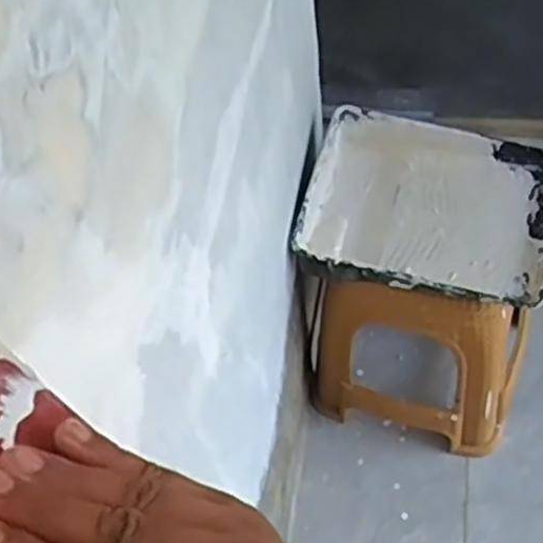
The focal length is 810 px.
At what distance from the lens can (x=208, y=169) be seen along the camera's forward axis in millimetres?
657

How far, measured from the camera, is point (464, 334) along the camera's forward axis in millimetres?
1135

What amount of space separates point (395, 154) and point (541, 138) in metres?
0.649

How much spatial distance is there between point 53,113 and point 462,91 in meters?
1.343

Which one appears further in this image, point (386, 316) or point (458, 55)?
point (458, 55)

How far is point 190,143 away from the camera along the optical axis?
0.600 m

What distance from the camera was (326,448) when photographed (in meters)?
1.448

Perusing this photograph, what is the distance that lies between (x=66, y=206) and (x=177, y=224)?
0.177 meters

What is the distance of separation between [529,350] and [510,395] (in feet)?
0.281

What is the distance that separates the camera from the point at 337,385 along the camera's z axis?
1.391 m

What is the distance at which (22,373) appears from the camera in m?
0.332

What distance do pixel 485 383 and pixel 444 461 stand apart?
9.00 inches

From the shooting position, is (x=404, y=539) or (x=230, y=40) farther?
(x=404, y=539)

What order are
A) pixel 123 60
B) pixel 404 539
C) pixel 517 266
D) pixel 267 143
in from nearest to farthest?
1. pixel 123 60
2. pixel 267 143
3. pixel 517 266
4. pixel 404 539

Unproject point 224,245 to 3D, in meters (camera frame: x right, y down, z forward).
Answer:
(-0.040, -0.023, 0.740)

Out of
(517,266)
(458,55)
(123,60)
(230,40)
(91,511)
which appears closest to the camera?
(91,511)

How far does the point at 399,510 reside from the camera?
137.3 centimetres

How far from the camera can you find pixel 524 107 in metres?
1.651

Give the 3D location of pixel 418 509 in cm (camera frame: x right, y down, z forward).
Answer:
(25.5, 41.3, 137.0)

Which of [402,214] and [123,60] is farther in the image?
[402,214]

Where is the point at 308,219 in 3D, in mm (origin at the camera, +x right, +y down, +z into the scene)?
(55, -74, 1148)

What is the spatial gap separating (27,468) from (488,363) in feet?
3.297

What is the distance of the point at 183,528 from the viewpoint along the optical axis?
0.285 metres
